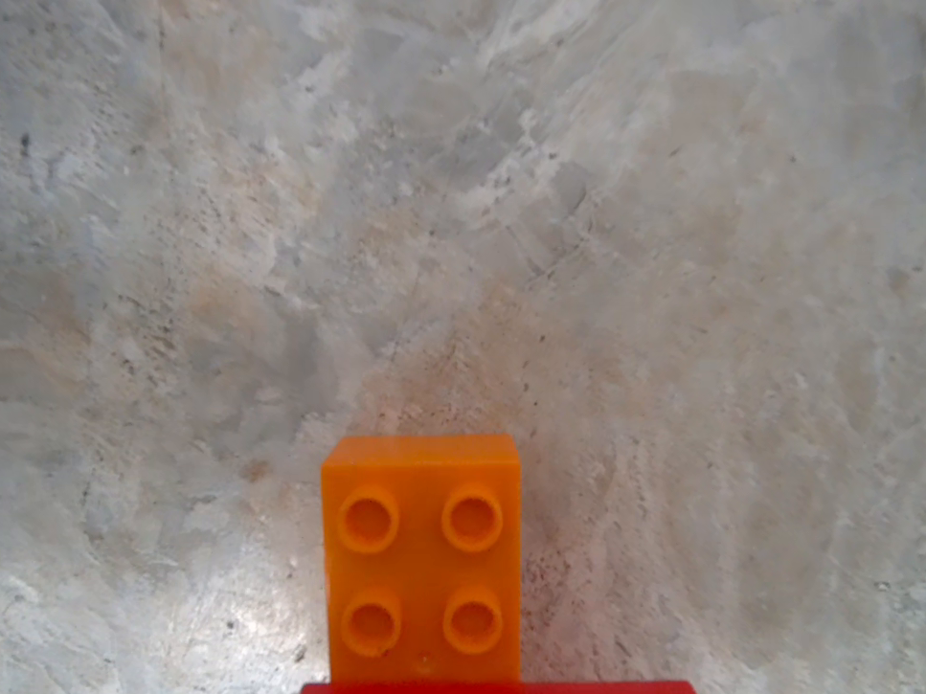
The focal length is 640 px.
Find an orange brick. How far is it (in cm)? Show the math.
Position in the image: (418, 500)
Edge pixels: (326, 559), (519, 558)
Size in pixels = √((519 - 326)² + (559 - 558)²) = 193 px
Actual size ≈ 2.8 cm
Distance = focal length × actual size / size in pixels = 640 × 2.8 / 193 = 9.3 cm
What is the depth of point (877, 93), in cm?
11.8
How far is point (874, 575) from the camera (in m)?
0.129
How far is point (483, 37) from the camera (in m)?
0.113
